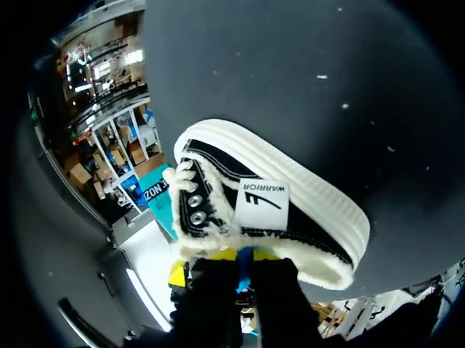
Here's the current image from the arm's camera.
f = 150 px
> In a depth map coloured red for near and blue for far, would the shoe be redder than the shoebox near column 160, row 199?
Yes.
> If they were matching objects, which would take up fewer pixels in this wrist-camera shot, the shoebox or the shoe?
The shoebox.
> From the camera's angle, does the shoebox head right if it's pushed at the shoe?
Yes.
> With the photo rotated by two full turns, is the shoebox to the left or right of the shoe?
Left.
